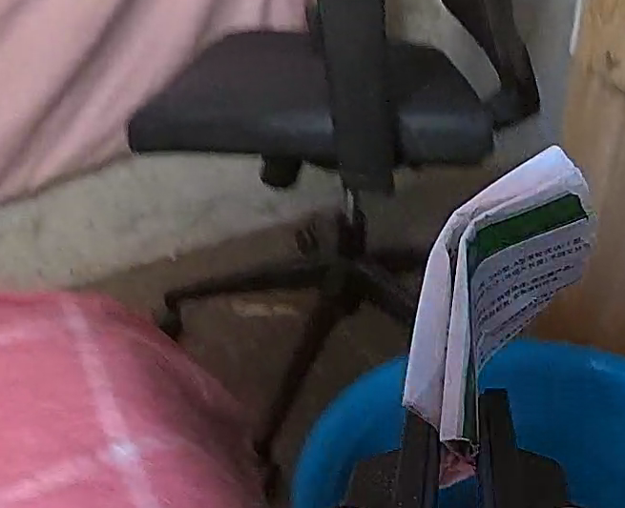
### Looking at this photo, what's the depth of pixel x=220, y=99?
By my estimate, pixel x=220, y=99 is 63.6 centimetres from the camera.

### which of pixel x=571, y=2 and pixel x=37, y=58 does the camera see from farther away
Of pixel x=571, y=2 and pixel x=37, y=58, the more distant from the viewpoint is pixel x=571, y=2.

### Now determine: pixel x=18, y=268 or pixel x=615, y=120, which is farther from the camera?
Of pixel x=18, y=268 and pixel x=615, y=120, the one sitting further away is pixel x=18, y=268.

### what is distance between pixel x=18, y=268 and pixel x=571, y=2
The straight-line distance between pixel x=18, y=268 and pixel x=571, y=2 is 159.2 centimetres.

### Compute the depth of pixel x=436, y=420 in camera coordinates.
Pixel x=436, y=420 is at a depth of 10.2 centimetres.

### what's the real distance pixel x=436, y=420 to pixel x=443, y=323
Measured in 3D, the distance from pixel x=436, y=420 to pixel x=443, y=323 is 1.9 centimetres.

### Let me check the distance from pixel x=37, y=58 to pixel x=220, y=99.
The distance separating pixel x=37, y=58 and pixel x=220, y=99 is roughly 51.3 centimetres.

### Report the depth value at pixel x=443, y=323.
The estimated depth of pixel x=443, y=323 from the camera is 10.9 centimetres.

